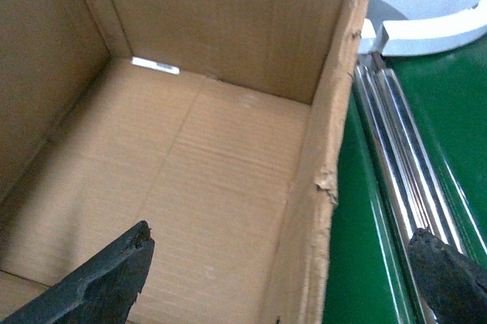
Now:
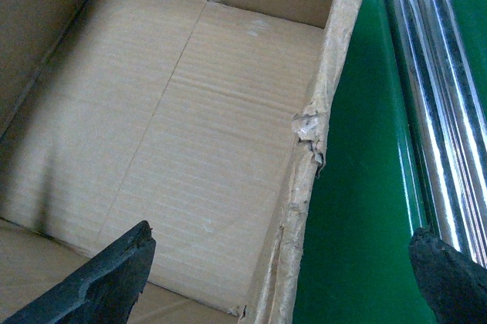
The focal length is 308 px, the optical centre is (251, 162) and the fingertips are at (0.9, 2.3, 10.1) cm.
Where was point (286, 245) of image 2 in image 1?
[318, 257]
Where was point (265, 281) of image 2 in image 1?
[303, 283]
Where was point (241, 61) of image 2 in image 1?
[236, 127]
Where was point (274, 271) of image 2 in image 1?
[310, 276]
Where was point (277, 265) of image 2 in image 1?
[311, 272]
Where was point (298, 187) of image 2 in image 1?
[322, 219]
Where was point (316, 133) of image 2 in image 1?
[331, 185]
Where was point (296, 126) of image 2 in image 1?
[318, 180]
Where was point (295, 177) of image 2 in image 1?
[319, 212]
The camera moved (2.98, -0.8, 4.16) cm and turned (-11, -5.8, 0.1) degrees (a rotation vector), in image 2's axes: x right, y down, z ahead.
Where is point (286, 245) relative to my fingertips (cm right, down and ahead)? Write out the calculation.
In image 1: (318, 257)
Lens distortion: small
With the camera's turn undone = (318, 257) rotated by (11, 5.8, -0.1) degrees = (348, 197)
Shift in x = 348 - 286 = 62 px
Pixels from centre = 348 - 251 = 97 px
Depth = (focal length * move right - pixels from centre * move ahead) / shift = (308 * 2.98 - 97 * 4.16) / 62 = (917.84 - 403.52) / 62 = 514.32 / 62 = 8.3 cm
Right of the camera = (x - centre x) * depth / focal length = (286 - 251) * 8.3 / 308 = 0.9 cm
Down from the camera = (y - centre y) * depth / focal length = (245 - 162) * 8.3 / 308 = 2.2 cm
From the fingertips = (right, down, depth) - fingertips = (0.9, 2.2, 8.3) - (0.9, 2.3, 10.1) = (0.0, -0.1, -1.8) cm
Would the fingertips close on that exact spot? yes
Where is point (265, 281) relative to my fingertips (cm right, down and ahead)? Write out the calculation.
In image 1: (303, 283)
Lens distortion: small
With the camera's turn undone = (303, 283) rotated by (11, 5.8, -0.1) degrees = (332, 220)
Shift in x = 332 - 265 = 67 px
Pixels from centre = 332 - 251 = 81 px
Depth = (focal length * move right - pixels from centre * move ahead) / shift = (308 * 2.98 - 81 * 4.16) / 67 = (917.84 - 336.96) / 67 = 580.88 / 67 = 8.7 cm
Right of the camera = (x - centre x) * depth / focal length = (265 - 251) * 8.7 / 308 = 0.4 cm
Down from the camera = (y - centre y) * depth / focal length = (281 - 162) * 8.7 / 308 = 3.4 cm
From the fingertips = (right, down, depth) - fingertips = (0.4, 3.4, 8.7) - (0.9, 2.3, 10.1) = (-0.5, 1.1, -1.4) cm
Would the fingertips close on that exact spot? yes
